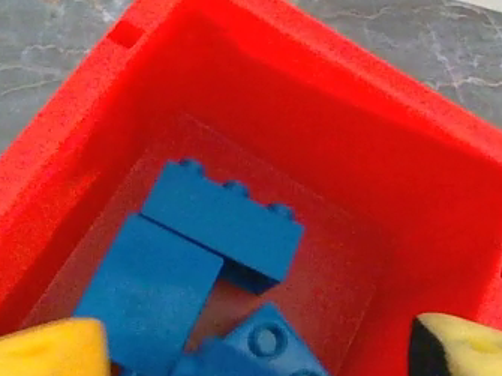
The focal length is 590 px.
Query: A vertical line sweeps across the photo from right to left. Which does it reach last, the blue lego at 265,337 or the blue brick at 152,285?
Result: The blue brick
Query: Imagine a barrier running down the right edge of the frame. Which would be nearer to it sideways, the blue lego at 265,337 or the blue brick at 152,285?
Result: The blue lego
